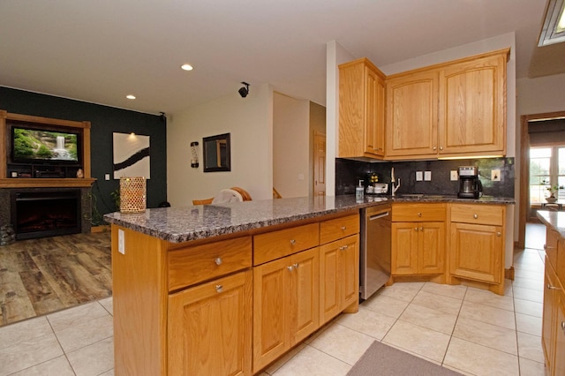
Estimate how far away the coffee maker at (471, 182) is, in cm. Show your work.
Edge pixels: (470, 165), (470, 198)
Actual span ≈ 34.3 cm
Span in the image = 198 − 165 = 33 px
Focal length ≈ 280 px
Distance = focal length × actual span ÷ span in the image = 280 × 34.3 ÷ 33 = 291.0 cm
